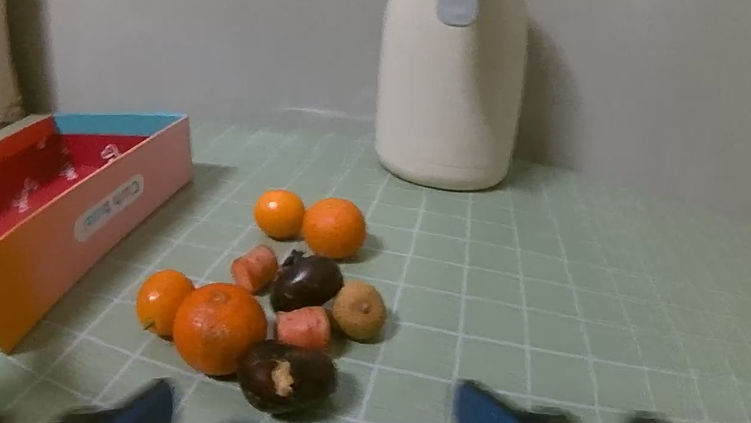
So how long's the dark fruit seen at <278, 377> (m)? 0.038 m
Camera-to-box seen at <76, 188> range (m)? 0.235 m
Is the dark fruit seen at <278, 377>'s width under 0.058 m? Yes
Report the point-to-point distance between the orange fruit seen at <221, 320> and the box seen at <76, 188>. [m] 0.130 m
